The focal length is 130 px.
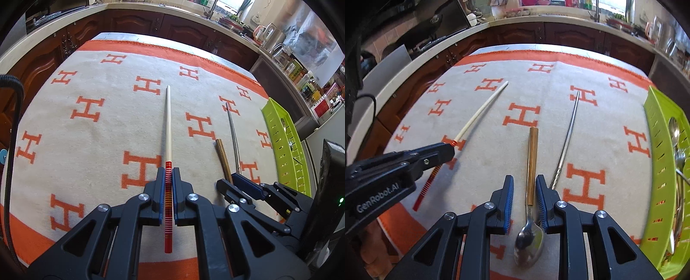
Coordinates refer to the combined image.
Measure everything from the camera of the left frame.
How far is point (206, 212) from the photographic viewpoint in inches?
2.56

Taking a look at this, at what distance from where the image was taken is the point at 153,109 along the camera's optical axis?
19.6 centimetres

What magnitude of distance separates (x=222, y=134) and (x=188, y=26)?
0.79 metres

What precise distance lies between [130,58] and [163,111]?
17.2 cm

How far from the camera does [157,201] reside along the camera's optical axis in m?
0.08

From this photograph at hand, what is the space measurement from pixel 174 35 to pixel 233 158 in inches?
32.46

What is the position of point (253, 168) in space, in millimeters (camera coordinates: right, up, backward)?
(149, -60, -194)

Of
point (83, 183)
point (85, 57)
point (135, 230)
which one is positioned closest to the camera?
point (135, 230)

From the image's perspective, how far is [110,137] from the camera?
15.5 cm

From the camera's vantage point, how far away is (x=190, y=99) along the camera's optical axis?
0.767ft

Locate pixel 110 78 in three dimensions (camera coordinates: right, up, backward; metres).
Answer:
(-0.105, 0.101, -0.208)

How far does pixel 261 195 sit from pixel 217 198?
0.06 metres

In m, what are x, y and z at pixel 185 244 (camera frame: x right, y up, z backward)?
(0.019, -0.124, -0.111)

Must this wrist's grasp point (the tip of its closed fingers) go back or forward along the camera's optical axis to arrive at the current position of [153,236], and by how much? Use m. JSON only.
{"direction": "back", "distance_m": 0.021}

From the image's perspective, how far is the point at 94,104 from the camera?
172mm

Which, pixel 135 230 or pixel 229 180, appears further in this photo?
pixel 229 180

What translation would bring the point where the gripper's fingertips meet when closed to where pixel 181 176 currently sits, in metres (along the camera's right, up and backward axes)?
(0.015, -0.016, -0.024)

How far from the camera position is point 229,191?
13.4cm

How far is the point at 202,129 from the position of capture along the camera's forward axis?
0.20 m

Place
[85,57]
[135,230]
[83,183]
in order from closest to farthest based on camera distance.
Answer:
[135,230] → [83,183] → [85,57]

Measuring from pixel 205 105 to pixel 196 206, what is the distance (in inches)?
7.76

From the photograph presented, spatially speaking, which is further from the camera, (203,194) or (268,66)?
(268,66)

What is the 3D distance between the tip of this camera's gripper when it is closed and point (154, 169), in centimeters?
2.7

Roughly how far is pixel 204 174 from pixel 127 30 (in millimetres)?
880

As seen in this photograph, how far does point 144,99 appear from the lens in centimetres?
20.2

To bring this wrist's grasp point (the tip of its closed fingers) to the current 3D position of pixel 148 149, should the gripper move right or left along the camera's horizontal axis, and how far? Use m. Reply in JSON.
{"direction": "left", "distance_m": 0.026}

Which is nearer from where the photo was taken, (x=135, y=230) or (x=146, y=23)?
(x=135, y=230)
